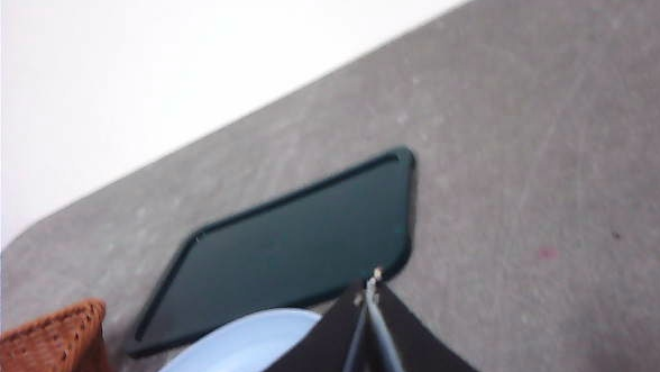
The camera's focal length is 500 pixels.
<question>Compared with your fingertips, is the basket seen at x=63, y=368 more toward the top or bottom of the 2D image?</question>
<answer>bottom</answer>
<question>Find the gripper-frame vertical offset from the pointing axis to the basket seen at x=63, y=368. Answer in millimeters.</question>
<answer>down by 161 mm</answer>
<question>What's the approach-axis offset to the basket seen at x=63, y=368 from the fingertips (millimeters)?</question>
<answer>174 mm</answer>
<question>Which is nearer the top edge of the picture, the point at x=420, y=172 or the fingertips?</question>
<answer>the point at x=420, y=172</answer>
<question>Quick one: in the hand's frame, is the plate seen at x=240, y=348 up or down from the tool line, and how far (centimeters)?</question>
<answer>down by 15.2 cm</answer>
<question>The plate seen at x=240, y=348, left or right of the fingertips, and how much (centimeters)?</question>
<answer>left by 8.8 cm</answer>
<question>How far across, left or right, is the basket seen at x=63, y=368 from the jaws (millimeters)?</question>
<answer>left by 206 mm</answer>
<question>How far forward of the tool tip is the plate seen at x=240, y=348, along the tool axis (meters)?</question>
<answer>0.182 m</answer>
